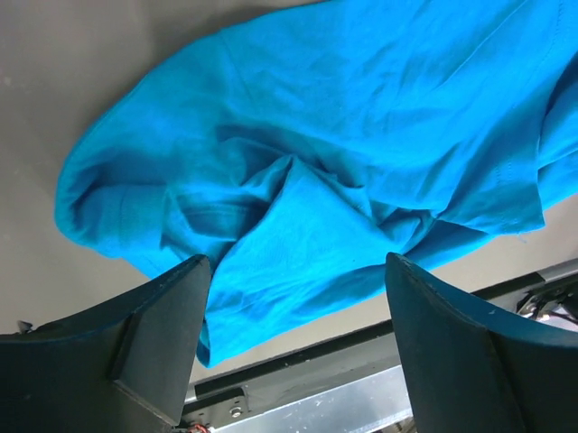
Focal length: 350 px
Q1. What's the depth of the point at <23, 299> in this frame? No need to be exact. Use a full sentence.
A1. The point at <23, 299> lies at roughly 199 millimetres from the camera.

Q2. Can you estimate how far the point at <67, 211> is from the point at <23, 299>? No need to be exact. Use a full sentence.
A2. Taking depth into account, the point at <23, 299> and the point at <67, 211> are 104 millimetres apart.

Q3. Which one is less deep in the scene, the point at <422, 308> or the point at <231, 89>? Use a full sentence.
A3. In this photo, of the point at <422, 308> and the point at <231, 89>, the one closer to the camera is the point at <422, 308>.

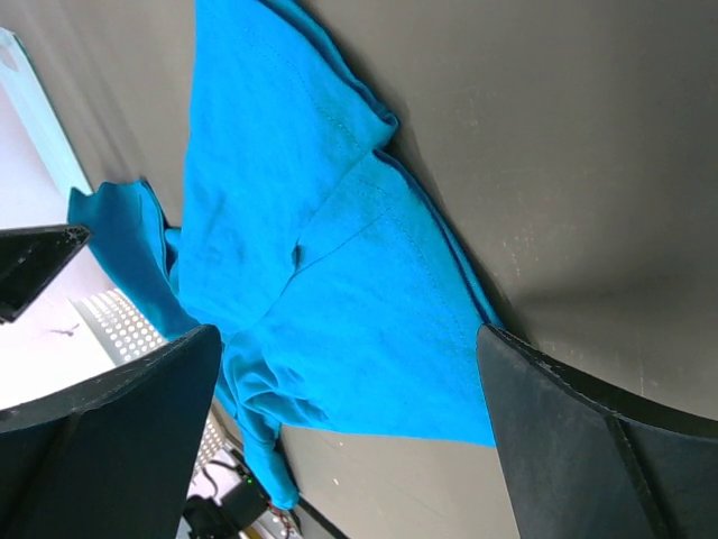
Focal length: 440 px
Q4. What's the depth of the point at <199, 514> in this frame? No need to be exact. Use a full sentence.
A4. The point at <199, 514> lies at roughly 649 millimetres from the camera.

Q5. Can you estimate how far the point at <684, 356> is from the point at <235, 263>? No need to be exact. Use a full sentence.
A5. Taking depth into account, the point at <235, 263> and the point at <684, 356> are 232 millimetres apart.

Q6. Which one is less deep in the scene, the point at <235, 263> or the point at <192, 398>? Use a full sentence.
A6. In this photo, of the point at <235, 263> and the point at <192, 398>, the one closer to the camera is the point at <192, 398>.

